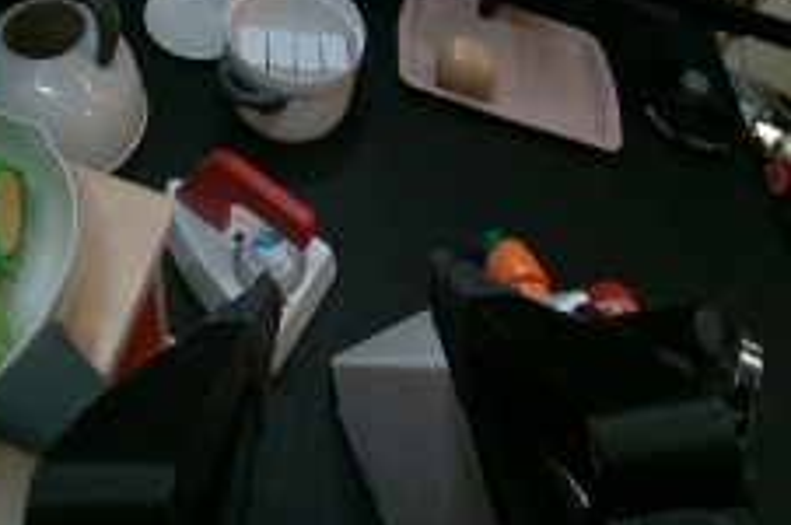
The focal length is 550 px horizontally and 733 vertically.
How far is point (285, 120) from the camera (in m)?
0.41
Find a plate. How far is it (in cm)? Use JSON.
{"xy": [554, 75], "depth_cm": 54.5}
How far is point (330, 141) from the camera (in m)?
0.45
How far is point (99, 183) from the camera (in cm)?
23.7
